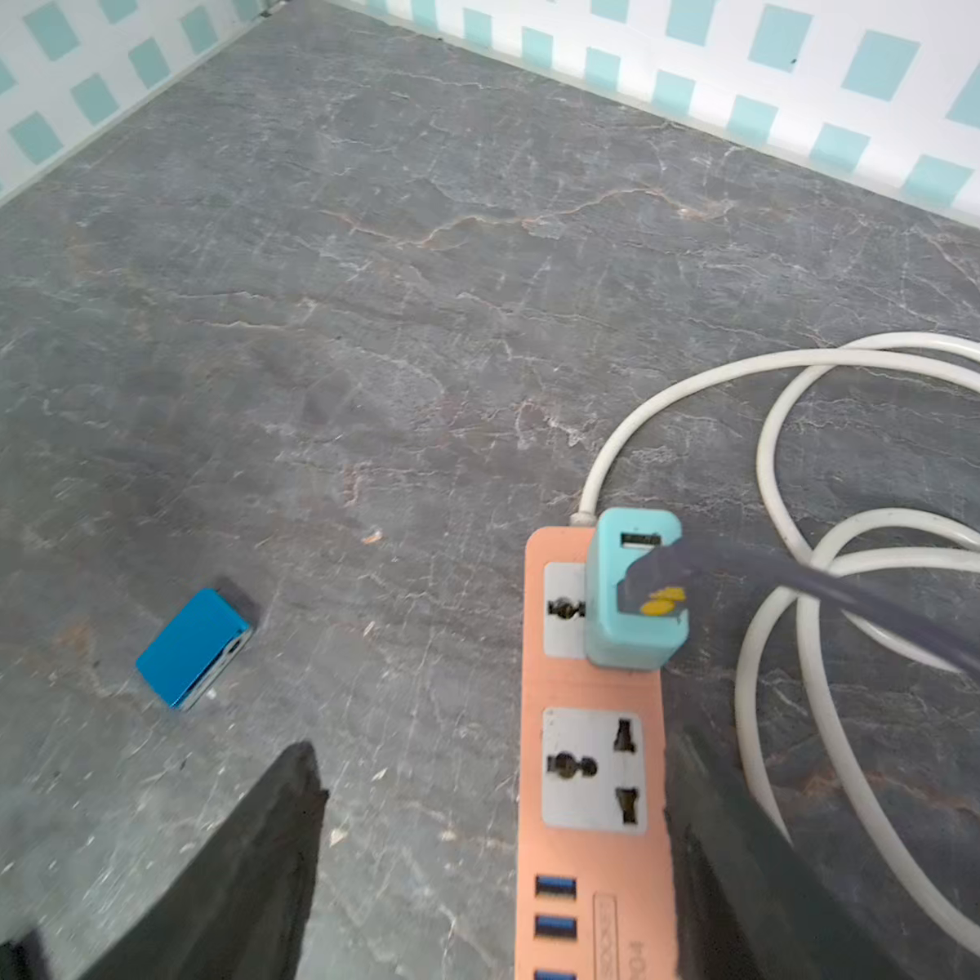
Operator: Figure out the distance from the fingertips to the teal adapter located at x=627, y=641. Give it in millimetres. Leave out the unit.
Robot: 76
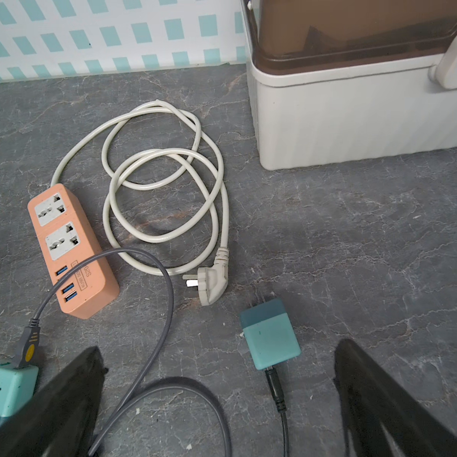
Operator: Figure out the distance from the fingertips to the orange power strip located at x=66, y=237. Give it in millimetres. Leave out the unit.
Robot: 261
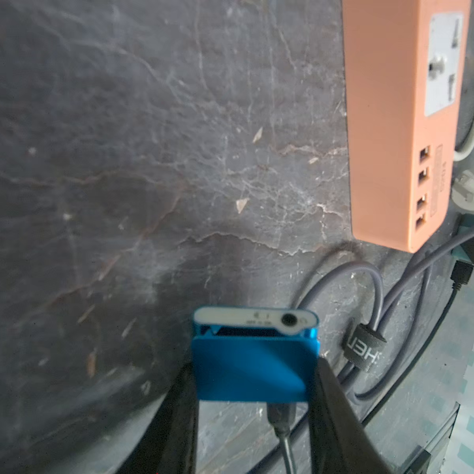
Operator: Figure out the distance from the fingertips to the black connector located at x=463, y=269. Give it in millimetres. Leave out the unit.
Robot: 289
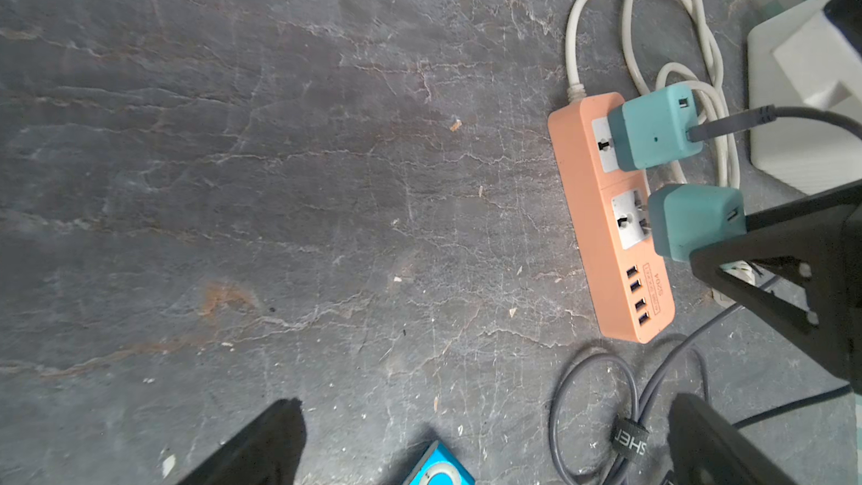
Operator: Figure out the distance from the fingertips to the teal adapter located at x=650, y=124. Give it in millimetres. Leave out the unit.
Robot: 193
